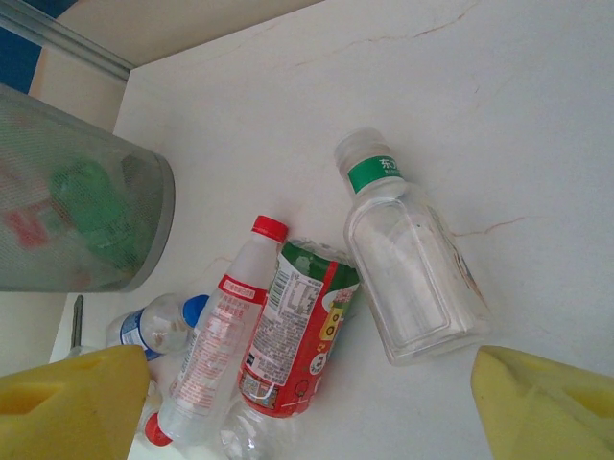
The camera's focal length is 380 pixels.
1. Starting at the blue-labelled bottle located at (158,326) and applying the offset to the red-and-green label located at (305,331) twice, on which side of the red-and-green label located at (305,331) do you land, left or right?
right
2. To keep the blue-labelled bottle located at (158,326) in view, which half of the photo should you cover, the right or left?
right
